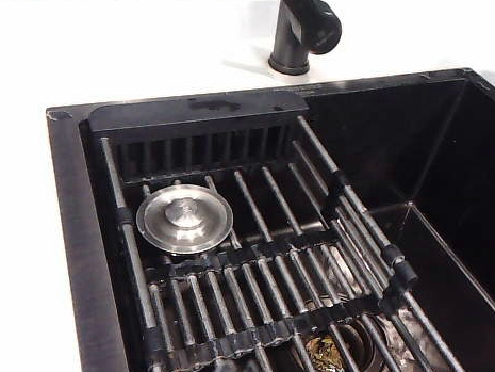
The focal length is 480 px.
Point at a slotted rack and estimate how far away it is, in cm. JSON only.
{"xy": [280, 287], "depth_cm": 43.1}
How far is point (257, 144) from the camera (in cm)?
50.7
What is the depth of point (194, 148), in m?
0.48
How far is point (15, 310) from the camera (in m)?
0.29
